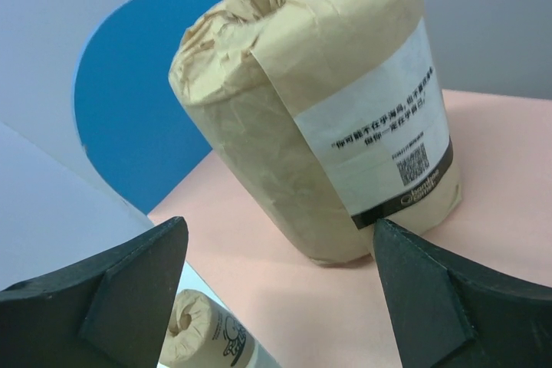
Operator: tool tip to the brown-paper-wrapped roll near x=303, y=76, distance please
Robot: 70 millimetres, roughly.
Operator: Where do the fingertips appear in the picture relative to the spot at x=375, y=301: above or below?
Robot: The fingertips appear above the spot at x=375, y=301 in the picture.
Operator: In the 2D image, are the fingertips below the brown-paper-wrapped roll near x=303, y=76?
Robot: Yes.
